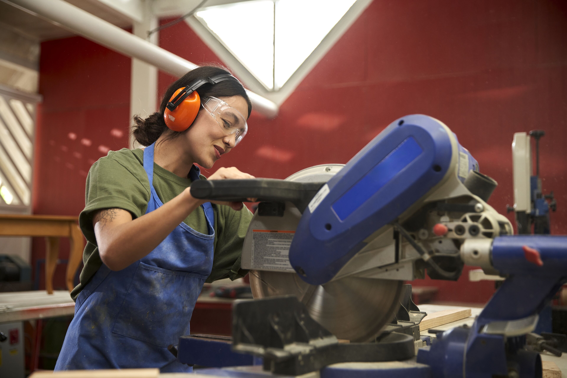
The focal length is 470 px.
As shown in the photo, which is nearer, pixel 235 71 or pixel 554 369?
pixel 554 369

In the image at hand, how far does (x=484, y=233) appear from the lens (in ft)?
2.68

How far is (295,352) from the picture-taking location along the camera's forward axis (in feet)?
2.48

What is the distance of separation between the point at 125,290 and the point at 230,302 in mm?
2696

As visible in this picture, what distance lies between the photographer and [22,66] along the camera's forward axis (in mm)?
6395

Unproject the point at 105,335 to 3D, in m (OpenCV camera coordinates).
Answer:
(-0.46, 0.38, 1.21)

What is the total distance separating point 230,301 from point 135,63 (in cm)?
250

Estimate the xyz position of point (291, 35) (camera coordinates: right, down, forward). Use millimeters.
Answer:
(67, -1287, 3889)

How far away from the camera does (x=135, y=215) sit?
1.12 meters

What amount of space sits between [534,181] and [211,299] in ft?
11.0

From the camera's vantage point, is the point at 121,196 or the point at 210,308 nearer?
the point at 121,196

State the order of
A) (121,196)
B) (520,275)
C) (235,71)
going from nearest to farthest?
1. (520,275)
2. (121,196)
3. (235,71)

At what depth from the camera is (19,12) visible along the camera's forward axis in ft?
18.5

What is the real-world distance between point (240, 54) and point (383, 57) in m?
1.82

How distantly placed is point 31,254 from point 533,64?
6.48m

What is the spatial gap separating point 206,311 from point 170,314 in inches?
127

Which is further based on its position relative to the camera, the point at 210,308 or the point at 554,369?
the point at 210,308

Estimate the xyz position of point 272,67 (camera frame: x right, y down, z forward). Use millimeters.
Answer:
(-89, -940, 3604)

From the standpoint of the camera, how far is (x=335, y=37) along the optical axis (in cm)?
460

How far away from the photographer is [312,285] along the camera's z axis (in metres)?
1.02

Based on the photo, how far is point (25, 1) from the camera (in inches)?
87.6

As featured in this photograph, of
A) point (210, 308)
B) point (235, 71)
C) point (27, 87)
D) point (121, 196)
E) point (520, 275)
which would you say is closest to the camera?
point (520, 275)

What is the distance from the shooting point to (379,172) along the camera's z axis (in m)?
0.85
